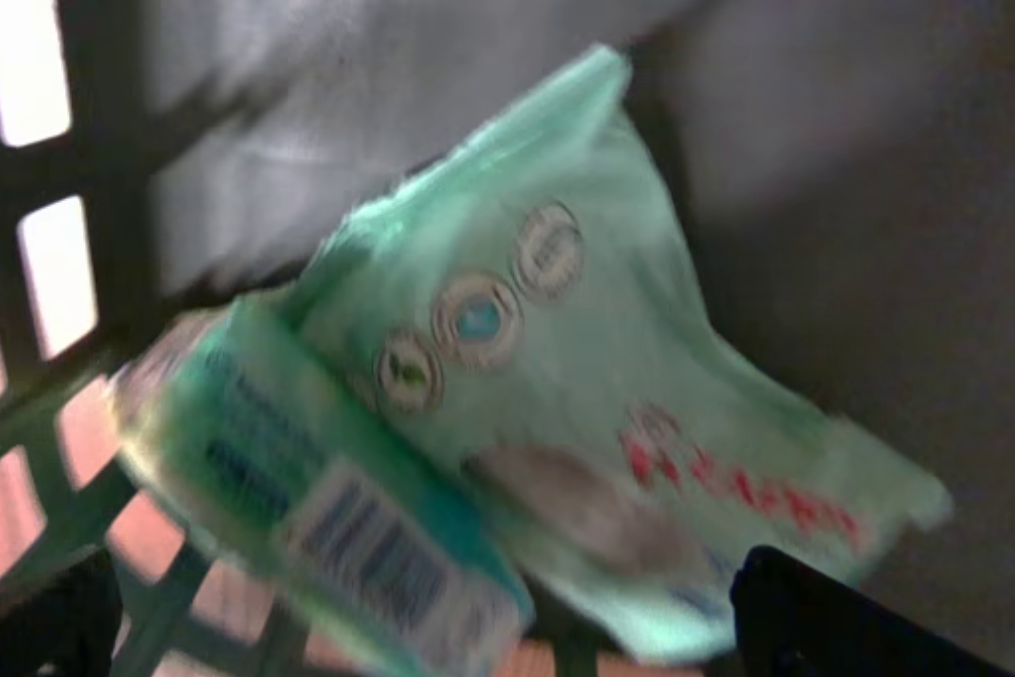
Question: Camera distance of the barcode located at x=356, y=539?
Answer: I'd say 9.7 centimetres.

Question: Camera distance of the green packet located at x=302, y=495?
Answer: I'd say 9.3 centimetres.

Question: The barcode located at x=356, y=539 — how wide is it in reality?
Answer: About 1.4 centimetres.

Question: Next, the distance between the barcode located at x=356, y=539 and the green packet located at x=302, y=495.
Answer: Roughly 1.1 centimetres in a straight line.

